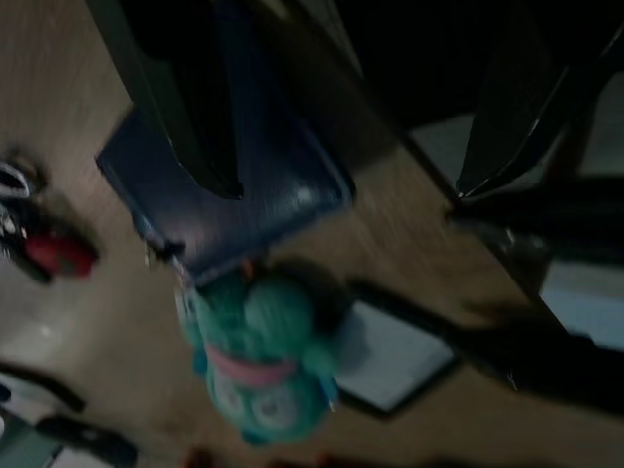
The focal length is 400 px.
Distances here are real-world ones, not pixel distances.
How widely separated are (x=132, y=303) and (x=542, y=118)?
291 mm

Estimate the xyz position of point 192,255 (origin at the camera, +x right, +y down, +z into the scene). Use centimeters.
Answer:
(-5.2, 0.9, 17.5)

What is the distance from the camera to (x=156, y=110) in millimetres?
71

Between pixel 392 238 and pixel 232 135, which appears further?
pixel 392 238

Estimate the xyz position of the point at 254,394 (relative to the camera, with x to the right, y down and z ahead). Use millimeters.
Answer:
(-29, 80, 201)

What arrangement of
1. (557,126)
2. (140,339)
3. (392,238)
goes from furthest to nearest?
(140,339)
(392,238)
(557,126)

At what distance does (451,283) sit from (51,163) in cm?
20.4

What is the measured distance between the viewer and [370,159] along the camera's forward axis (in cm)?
13.6

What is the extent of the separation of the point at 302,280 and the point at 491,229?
0.10 metres

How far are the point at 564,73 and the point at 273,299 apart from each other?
0.14 metres

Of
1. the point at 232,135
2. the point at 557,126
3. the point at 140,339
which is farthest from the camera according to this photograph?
the point at 140,339

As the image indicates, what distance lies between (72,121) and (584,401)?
0.23 metres

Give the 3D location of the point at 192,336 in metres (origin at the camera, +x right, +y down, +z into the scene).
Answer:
(-0.066, 0.056, 0.221)

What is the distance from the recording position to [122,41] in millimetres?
62

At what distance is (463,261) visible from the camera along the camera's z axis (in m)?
0.15

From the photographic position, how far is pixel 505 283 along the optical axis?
152 mm

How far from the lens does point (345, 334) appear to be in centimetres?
20.5

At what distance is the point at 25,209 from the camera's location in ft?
0.81

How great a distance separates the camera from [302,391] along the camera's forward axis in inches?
7.93

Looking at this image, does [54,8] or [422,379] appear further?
[422,379]

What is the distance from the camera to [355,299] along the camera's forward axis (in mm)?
184

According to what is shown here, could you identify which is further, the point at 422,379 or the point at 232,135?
the point at 422,379
